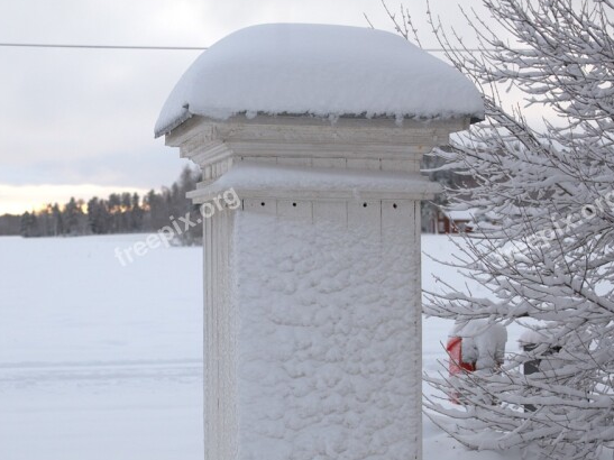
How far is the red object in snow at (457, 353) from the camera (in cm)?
542.6
